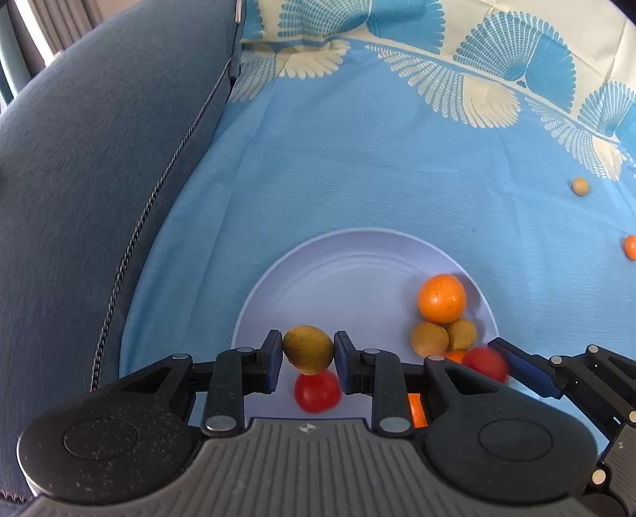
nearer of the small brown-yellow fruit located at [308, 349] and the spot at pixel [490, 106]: small brown-yellow fruit located at [308, 349]
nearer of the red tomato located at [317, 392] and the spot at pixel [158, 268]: red tomato located at [317, 392]
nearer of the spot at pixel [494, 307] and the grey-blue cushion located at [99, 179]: grey-blue cushion located at [99, 179]
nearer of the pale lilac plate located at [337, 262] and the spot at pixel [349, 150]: pale lilac plate located at [337, 262]
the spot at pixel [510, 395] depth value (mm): 61
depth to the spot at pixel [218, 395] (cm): 7
